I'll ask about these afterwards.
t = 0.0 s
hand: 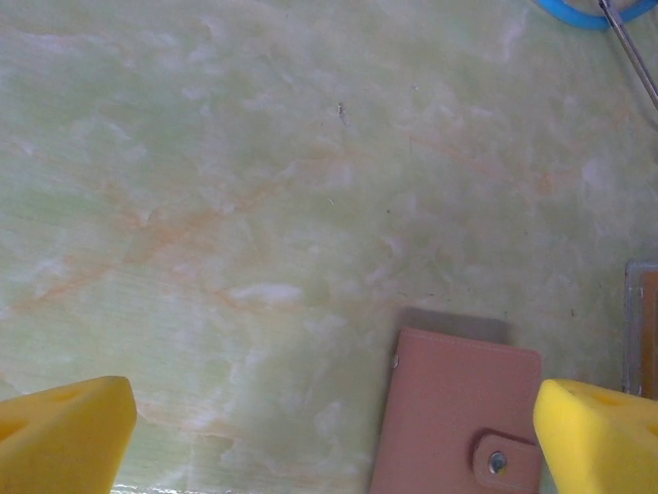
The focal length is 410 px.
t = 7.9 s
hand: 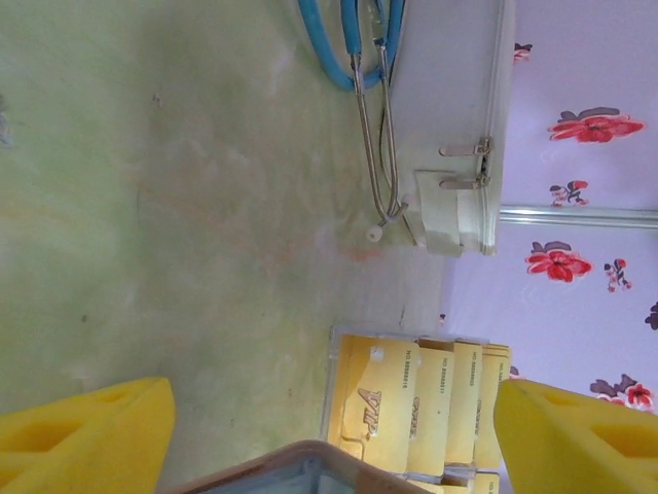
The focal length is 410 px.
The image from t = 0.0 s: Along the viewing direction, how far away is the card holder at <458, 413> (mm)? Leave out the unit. 184
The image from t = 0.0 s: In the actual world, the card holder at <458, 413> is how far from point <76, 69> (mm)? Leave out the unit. 212
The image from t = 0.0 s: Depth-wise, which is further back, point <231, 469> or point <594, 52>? point <594, 52>
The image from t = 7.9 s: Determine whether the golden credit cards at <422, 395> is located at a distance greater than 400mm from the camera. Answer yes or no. No.
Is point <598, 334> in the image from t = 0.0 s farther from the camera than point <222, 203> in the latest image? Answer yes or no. Yes.
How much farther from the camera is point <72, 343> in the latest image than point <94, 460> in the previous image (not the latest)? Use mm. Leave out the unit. 23
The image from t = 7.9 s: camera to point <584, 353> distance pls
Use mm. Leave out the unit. 759
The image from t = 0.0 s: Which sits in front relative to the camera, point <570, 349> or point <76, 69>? point <76, 69>
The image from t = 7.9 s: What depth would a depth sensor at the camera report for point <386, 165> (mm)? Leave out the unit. 341
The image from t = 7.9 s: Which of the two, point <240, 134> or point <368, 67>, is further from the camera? point <368, 67>
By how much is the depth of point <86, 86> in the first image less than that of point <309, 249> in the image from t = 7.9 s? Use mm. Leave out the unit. 80
